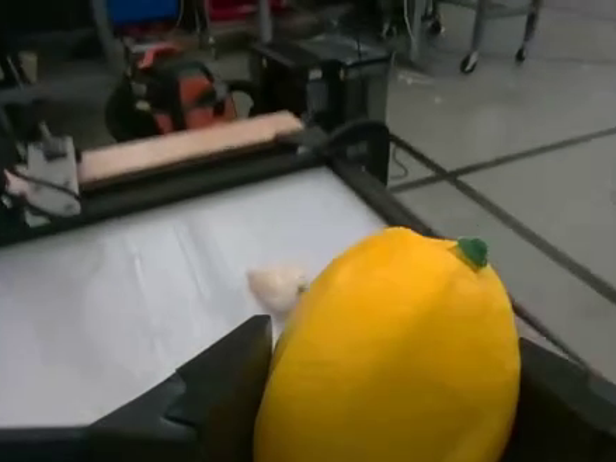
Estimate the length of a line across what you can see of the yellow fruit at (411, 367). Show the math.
Real span ≈ 4.2 cm
Edges: (272, 367), (519, 367)
Span in pixels = 519 - 272 = 247 px
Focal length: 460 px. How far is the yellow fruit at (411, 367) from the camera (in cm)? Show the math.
Distance from the camera = focal length × real span / span in pixels = 460 × 4.2 / 247 = 7.8 cm
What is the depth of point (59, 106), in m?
2.449
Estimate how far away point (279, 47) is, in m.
2.135
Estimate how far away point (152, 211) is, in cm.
48.6
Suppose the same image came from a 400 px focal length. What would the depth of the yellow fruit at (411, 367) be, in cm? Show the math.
Distance from the camera = focal length × real span / span in pixels = 400 × 4.2 / 247 = 6.8 cm
